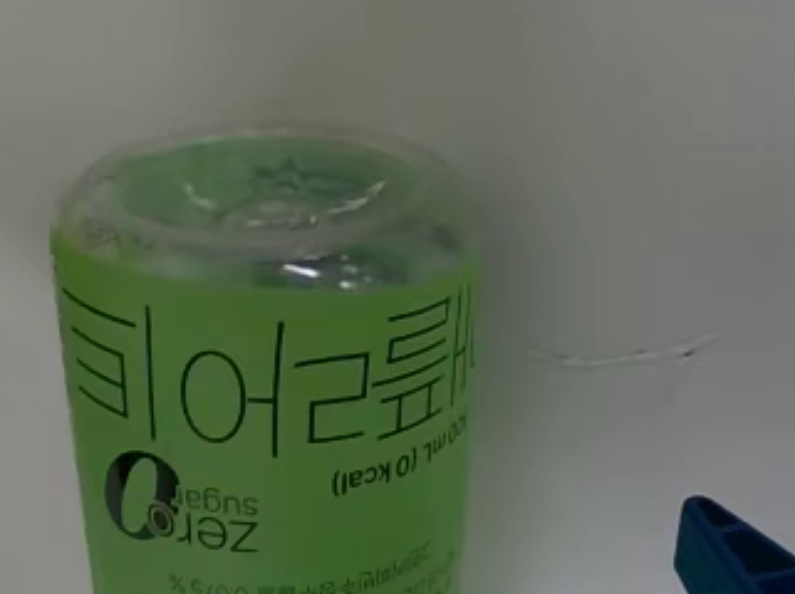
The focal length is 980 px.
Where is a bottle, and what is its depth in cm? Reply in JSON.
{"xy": [266, 577], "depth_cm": 13.4}
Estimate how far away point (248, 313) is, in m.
0.117
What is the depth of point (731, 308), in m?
0.150
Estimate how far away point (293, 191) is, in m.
0.155
